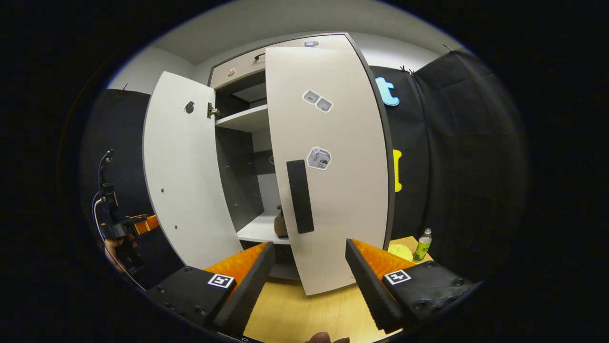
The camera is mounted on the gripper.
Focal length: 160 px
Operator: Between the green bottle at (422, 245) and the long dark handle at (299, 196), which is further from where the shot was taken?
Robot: Of the long dark handle at (299, 196) and the green bottle at (422, 245), the one farther from the camera is the green bottle.
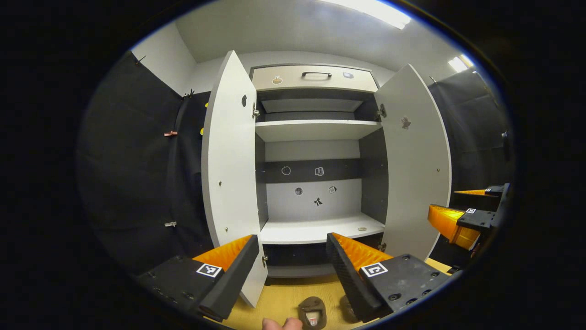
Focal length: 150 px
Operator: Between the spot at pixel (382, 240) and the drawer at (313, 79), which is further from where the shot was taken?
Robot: Of the drawer at (313, 79) and the spot at pixel (382, 240), the one farther from the camera is the drawer at (313, 79).
